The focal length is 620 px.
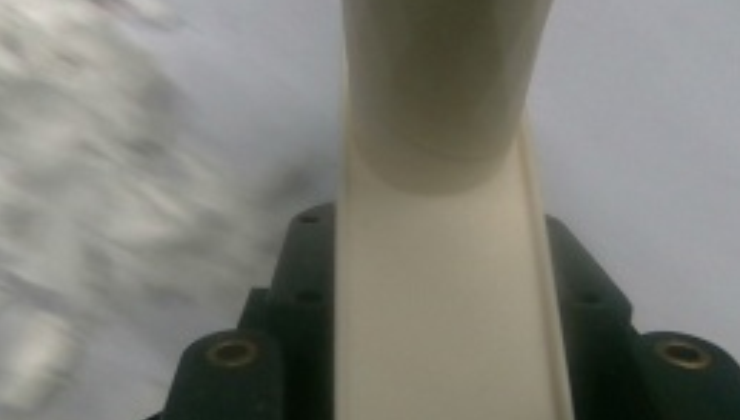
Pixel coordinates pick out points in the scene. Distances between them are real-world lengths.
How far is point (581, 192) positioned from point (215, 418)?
15.4 centimetres

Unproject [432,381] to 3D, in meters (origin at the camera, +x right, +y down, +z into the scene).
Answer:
(0.008, 0.021, 0.073)

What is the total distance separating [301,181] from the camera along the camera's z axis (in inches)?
6.82

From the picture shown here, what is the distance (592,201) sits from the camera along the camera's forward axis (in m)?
0.189

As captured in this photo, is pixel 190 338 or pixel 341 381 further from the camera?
pixel 190 338

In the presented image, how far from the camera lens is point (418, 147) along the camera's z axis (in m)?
0.089

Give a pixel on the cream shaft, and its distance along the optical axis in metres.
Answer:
(452, 364), 0.075 metres

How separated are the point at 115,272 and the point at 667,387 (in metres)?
0.128

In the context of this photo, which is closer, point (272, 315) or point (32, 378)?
point (272, 315)

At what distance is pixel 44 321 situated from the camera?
0.471 feet

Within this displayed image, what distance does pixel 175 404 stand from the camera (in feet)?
0.208

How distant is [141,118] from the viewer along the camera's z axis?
0.170 m

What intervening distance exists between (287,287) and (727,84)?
0.205 metres

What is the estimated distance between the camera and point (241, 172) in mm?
171

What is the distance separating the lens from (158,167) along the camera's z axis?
0.165 metres

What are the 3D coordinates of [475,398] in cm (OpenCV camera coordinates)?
(1.2, 2.2, 7.2)

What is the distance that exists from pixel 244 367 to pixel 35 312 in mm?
99

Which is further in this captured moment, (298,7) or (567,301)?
(298,7)
